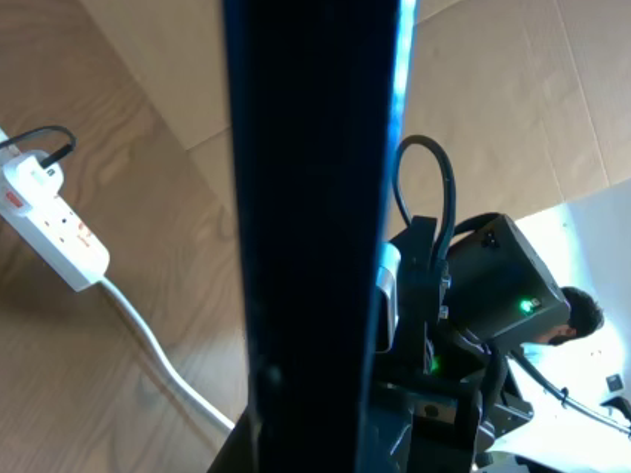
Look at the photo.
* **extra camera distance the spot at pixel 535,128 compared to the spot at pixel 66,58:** 5.0 in
